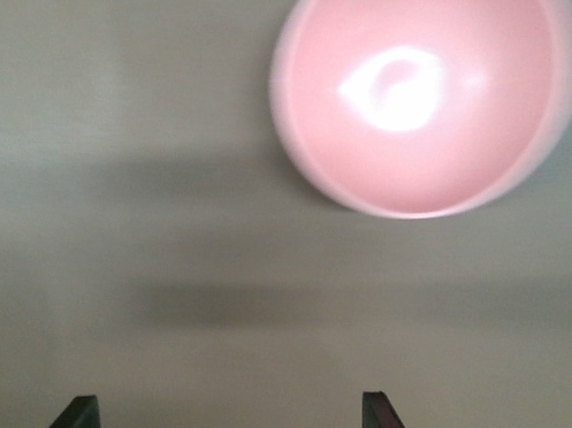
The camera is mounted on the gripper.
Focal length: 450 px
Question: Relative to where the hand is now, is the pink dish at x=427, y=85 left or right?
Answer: right

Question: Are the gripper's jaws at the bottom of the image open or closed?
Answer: Open

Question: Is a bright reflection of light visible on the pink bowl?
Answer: Yes, it is.

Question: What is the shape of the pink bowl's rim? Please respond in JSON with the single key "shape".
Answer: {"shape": "round"}

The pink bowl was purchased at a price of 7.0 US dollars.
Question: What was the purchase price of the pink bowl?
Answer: 7.0 US dollars

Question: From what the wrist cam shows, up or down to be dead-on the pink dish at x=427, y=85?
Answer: up

